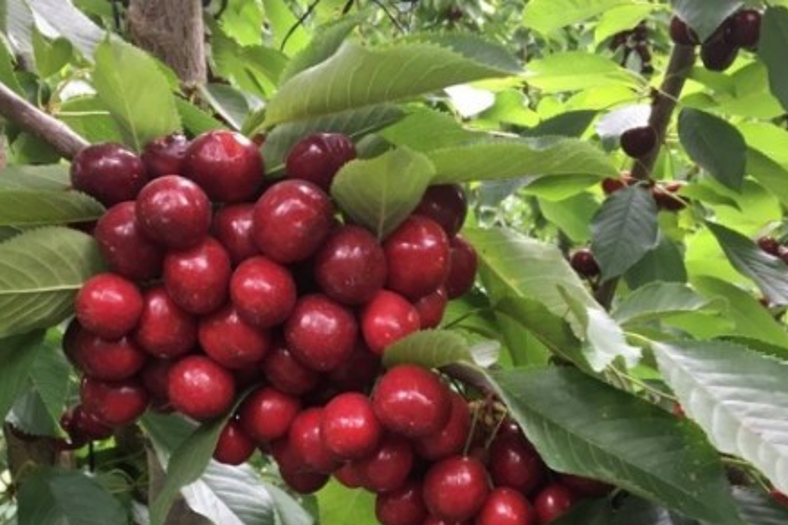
**What's the camera depth reading for the spot at pixel (121, 386)? Report lengths in millimeters. Return JSON.**
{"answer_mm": 531}

**Give the depth of the ripe cherry @ (109, 174) relative to the camera. Report lengths in millimeters. Return JSON.**
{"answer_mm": 518}

**Find the depth of the cherry @ (291, 221). Report lengths in millimeters. Return JSON.**
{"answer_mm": 486}

**How much distance separates the camera from the dark green leaf @ (617, 441)? Report lengths in millimeters. Return JSON.**
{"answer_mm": 483}

